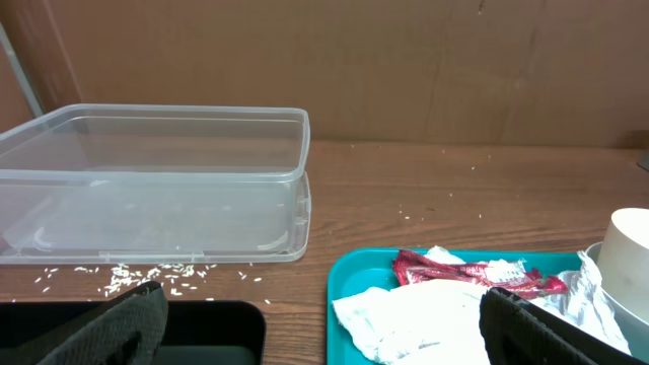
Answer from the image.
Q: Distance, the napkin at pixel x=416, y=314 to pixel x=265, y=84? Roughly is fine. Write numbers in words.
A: Seventeen inches
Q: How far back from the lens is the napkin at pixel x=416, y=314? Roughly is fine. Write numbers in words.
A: Ten inches
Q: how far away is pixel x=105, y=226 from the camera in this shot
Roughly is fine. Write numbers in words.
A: Twelve inches
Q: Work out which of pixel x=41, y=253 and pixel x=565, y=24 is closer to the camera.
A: Pixel x=41, y=253
